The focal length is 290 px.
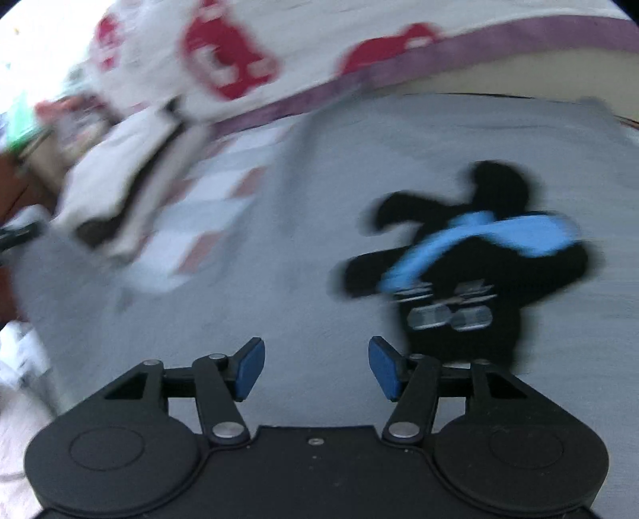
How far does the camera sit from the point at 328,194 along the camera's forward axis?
0.297 m

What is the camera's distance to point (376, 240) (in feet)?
0.774

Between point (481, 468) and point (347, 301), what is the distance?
0.575 ft

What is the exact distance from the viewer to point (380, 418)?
15.7 centimetres

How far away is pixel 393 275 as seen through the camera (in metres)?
0.205

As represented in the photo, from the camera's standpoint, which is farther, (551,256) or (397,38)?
(397,38)

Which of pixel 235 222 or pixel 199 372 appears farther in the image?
pixel 235 222

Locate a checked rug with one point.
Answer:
(224, 223)

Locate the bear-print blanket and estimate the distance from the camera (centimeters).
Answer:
[231, 55], 44.0 centimeters

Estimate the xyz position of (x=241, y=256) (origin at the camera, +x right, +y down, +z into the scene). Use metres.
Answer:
(-0.077, -0.023, 0.304)

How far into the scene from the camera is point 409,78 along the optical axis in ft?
1.163

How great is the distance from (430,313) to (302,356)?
0.299 feet

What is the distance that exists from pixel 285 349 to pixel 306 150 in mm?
254

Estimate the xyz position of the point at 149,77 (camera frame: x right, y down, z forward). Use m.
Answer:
(-0.430, -0.524, 0.555)

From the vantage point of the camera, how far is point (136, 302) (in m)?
0.350

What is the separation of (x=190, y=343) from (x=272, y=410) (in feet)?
0.379

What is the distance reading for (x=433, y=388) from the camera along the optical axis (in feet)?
0.240

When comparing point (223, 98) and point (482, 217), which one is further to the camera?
point (223, 98)

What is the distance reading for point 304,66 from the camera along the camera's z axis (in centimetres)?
41.6

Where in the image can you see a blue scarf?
(526, 234)
